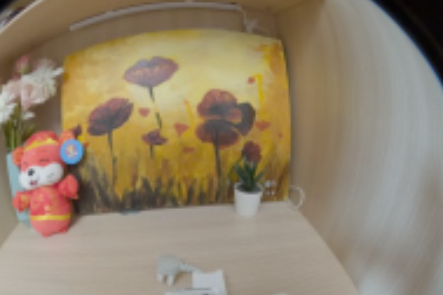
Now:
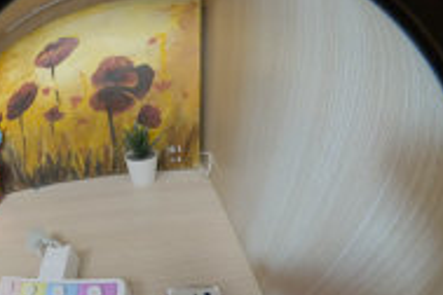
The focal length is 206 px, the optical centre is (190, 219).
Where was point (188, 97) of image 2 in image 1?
[282, 137]
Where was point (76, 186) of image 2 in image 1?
[174, 213]
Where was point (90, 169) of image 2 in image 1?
[192, 198]
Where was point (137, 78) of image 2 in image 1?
[240, 115]
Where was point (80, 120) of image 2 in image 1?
[186, 149]
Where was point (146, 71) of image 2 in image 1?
[248, 109]
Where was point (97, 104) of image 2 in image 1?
[203, 135]
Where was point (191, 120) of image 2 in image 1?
[284, 158]
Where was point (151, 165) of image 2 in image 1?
[257, 197]
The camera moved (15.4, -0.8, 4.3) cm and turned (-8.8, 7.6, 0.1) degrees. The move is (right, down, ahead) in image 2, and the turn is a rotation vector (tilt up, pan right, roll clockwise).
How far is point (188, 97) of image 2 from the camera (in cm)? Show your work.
In image 1: (282, 137)
Lens distortion: too large to triangulate
Depth ≈ 33.9 cm
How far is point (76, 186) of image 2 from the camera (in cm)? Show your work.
In image 1: (174, 213)
Lens distortion: too large to triangulate
Depth ≈ 37.7 cm
